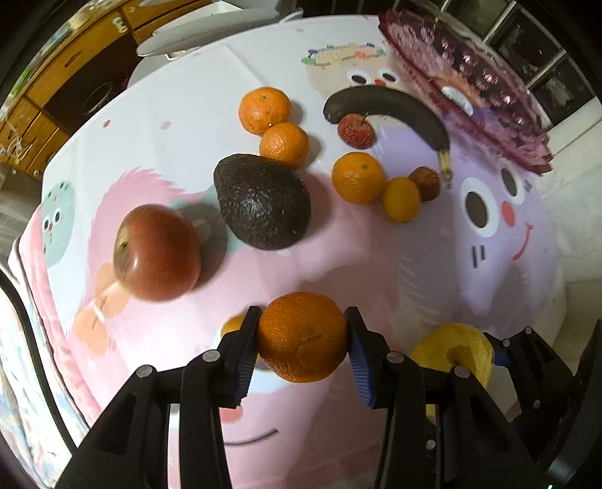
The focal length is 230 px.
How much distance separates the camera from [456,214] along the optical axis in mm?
169

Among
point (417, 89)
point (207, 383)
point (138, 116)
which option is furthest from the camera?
point (417, 89)

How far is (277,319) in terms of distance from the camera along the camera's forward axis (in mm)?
99

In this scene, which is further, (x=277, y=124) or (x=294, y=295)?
(x=277, y=124)

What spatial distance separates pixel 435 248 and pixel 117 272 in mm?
222

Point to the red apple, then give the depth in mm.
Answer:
(158, 252), 101 mm

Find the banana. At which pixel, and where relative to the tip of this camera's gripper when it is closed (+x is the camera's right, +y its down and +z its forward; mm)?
[395, 103], offset (86, -171, 32)

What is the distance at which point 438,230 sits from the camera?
6.52 inches

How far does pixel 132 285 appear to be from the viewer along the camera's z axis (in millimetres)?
100

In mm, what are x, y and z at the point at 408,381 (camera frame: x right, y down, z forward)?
(36, 42, 62)

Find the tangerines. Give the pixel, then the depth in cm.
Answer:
(273, 120), 14.8 cm

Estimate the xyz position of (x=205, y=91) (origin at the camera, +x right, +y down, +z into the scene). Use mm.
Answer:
(-94, -163, 173)

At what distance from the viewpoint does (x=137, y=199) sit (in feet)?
0.515

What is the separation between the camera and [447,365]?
0.376 ft

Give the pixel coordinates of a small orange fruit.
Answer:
(233, 325)

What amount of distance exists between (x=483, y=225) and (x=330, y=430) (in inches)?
8.91

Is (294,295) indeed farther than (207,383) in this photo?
Yes

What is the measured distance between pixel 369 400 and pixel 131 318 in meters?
0.178

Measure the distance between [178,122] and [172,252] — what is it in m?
0.145

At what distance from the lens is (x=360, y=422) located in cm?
14.4

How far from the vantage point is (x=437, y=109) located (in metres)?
0.185
